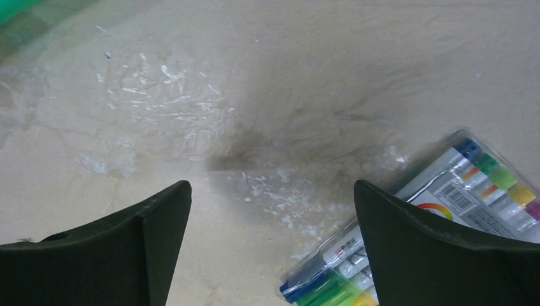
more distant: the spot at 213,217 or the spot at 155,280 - the spot at 213,217
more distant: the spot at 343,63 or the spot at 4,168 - the spot at 4,168
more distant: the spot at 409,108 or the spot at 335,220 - the spot at 335,220
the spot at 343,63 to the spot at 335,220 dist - 8.8 centimeters
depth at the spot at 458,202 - 14.7 centimeters
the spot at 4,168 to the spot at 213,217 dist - 15.1 centimeters
